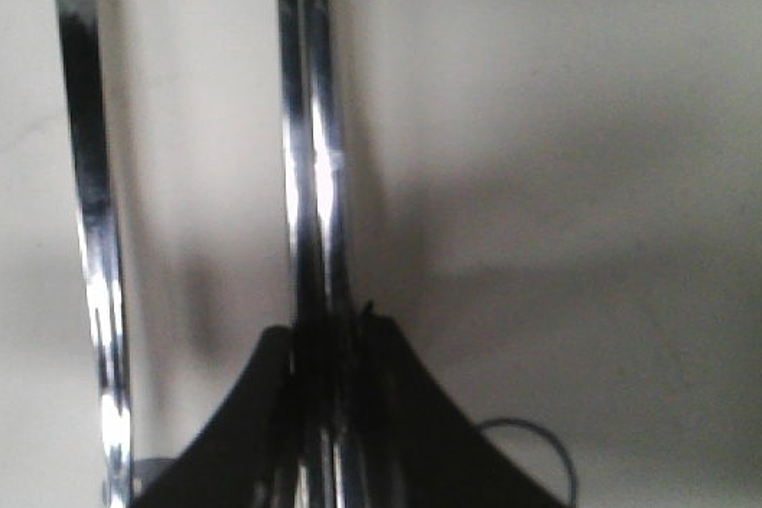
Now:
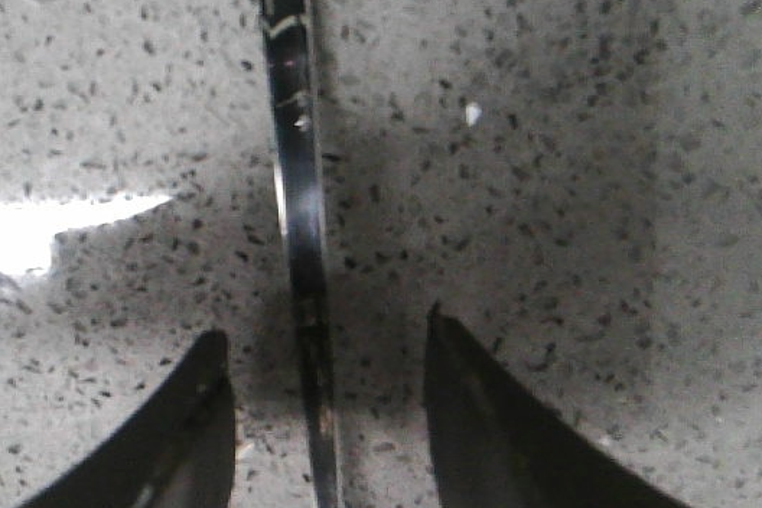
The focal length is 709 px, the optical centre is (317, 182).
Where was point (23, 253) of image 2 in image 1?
out of view
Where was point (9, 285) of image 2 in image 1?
out of view
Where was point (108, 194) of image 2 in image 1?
out of view
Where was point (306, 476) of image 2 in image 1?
out of view
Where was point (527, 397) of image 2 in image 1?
on the gripper
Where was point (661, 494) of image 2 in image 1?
on the gripper
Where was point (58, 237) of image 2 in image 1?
out of view
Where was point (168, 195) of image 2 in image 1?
out of view
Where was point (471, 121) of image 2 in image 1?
out of view
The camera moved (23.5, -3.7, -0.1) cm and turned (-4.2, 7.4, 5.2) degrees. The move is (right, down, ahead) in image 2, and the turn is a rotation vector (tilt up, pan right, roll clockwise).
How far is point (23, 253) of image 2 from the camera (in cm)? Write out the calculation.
Match in image 1: out of view, so can't triangulate
Depth by eye ≈ 12.4 cm
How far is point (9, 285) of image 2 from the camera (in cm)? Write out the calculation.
Match in image 1: out of view, so can't triangulate
Depth by eye ≈ 12.6 cm
